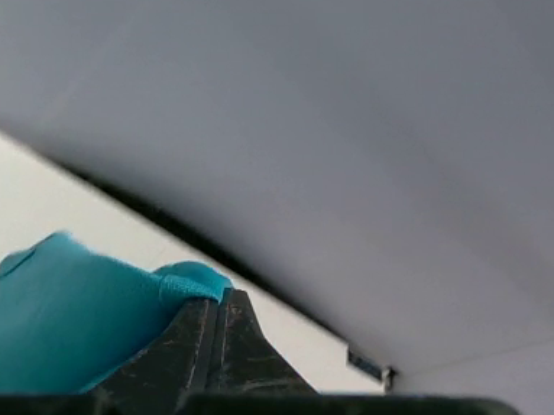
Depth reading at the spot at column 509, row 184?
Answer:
Looks like 27.8 inches.
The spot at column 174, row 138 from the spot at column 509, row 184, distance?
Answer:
Looks like 16.2 inches.
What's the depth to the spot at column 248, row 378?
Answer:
3.4 inches, roughly.
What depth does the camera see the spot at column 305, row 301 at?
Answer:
Maybe 37.8 inches.
